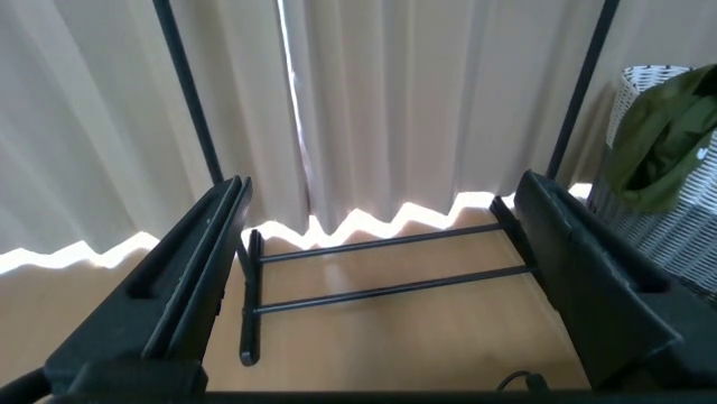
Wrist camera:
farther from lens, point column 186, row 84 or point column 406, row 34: point column 406, row 34
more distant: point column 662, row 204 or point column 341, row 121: point column 341, row 121
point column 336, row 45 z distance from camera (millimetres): 784
